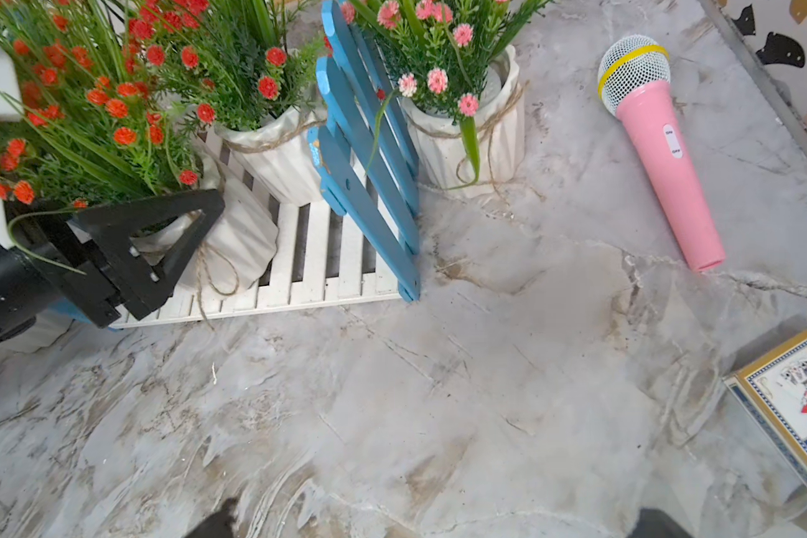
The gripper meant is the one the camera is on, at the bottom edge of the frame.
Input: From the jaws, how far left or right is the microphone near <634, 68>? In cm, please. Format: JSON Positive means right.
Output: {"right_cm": 14.0}
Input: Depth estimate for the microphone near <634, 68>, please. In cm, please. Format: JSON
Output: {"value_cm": 30.3}
